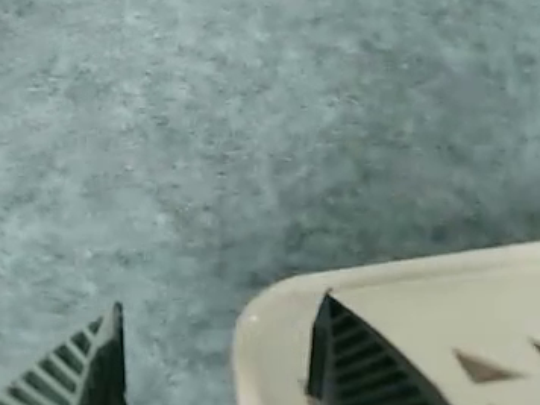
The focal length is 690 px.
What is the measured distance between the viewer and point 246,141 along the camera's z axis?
20.5 cm

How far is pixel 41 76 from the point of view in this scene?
0.648 ft

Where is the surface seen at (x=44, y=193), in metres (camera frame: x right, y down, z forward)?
(-0.065, -0.003, 0.195)

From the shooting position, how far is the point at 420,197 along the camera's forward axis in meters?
0.209

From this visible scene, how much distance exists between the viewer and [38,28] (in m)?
0.199

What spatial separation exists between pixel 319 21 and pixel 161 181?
6.7cm

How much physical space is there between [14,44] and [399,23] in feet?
0.377

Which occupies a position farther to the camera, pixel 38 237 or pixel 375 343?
pixel 38 237

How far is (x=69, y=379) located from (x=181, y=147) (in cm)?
11.0

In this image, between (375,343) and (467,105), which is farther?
(467,105)

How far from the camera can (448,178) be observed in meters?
0.210

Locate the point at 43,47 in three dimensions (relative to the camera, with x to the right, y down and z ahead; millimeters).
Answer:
(-67, -46, 198)

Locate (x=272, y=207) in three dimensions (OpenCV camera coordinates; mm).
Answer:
(1, 1, 204)

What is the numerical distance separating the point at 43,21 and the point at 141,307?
0.090m

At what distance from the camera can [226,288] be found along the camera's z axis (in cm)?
20.1

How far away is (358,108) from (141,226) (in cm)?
7.3

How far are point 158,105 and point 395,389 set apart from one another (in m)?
0.130

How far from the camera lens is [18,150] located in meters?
0.195

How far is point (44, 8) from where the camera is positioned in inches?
7.84

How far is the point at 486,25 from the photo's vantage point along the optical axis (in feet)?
0.702
